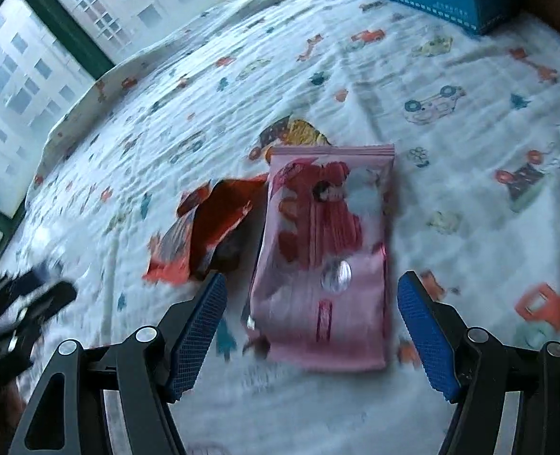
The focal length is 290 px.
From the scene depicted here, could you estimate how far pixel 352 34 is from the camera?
256 mm

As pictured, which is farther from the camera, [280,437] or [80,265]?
[80,265]

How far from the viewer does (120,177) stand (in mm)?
344

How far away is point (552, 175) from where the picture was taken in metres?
0.114

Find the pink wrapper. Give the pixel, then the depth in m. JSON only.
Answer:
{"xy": [327, 254], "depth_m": 0.158}

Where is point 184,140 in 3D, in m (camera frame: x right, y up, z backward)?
(-0.106, 0.092, -0.301)

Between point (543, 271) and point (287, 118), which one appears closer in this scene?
point (543, 271)

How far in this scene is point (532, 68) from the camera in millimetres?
141

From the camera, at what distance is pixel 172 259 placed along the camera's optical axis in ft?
0.620

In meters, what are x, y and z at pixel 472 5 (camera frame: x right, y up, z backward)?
(0.159, 0.185, -0.154)

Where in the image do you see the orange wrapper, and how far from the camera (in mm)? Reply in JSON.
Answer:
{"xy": [210, 225], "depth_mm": 188}

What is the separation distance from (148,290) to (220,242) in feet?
0.294

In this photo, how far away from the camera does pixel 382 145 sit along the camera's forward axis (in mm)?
168

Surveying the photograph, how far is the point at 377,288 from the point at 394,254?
0.022 meters

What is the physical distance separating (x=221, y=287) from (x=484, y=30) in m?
0.292

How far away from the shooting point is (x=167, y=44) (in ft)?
1.480

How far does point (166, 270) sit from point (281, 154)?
10.9 centimetres

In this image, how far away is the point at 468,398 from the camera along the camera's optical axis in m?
0.049
